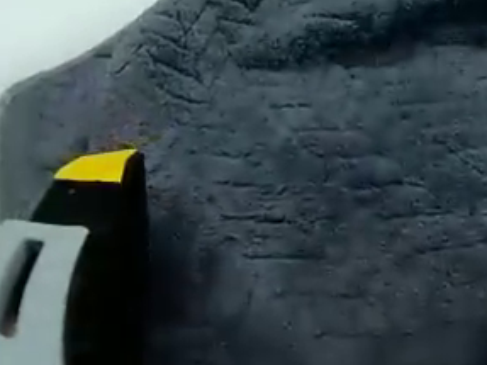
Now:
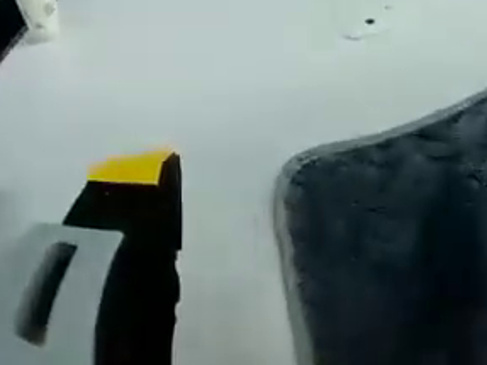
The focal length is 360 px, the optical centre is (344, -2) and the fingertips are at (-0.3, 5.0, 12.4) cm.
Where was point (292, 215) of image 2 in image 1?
out of view
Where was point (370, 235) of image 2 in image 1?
[43, 139]
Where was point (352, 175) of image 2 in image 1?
[43, 96]
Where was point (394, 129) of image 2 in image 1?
[81, 56]
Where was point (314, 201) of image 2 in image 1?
[14, 120]
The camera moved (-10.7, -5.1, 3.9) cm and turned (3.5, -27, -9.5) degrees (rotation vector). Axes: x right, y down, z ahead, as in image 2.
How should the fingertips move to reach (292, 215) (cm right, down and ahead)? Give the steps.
Same point in image 1: out of view, so can't triangulate
Estimated depth: about 15.6 cm
Right of the camera: about -2.6 cm
Down from the camera: about 11.0 cm
Offset = (right, down, depth) - fingertips = (-2.6, 11.0, 15.6) - (-0.3, 5.0, 12.4) = (-2.3, 6.0, 3.2) cm
Is that point where the fingertips would close? no
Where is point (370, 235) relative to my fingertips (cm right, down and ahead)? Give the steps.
Same point in image 1: (43, 139)
Lens distortion: too large to triangulate
Estimated depth: about 14.5 cm
Right of the camera: about 1.3 cm
Down from the camera: about 11.3 cm
Offset = (right, down, depth) - fingertips = (1.3, 11.3, 14.5) - (-0.3, 5.0, 12.4) = (1.6, 6.3, 2.1) cm
Is that point where the fingertips would close? no
